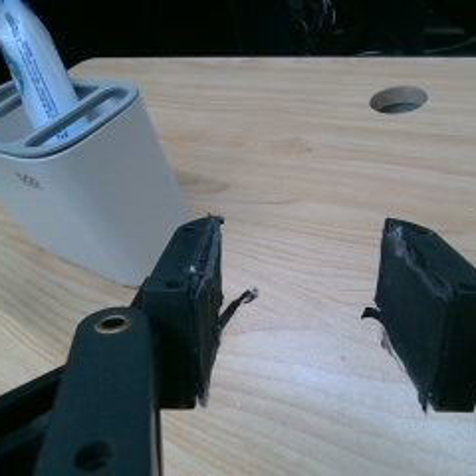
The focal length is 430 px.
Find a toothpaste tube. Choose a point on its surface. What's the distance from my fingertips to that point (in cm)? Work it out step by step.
Where the fingertips would meet: pixel (299, 263), depth ~ 11.2 cm
Toothpaste tube: pixel (36, 66), depth ~ 25.7 cm
Ahead = object depth - fingertip depth = 25.7 - 11.2 = 14.5 cm
Right of the fingertips ~ -14.6 cm
Down from the fingertips ~ -10.9 cm
Distance = sqrt(ahead**2 + right**2 + down**2) = sqrt(14.5**2 + (-14.6)**2 + (-10.9)**2) = 23.3 cm
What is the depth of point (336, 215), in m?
0.299
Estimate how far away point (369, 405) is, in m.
0.204
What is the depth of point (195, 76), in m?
0.540
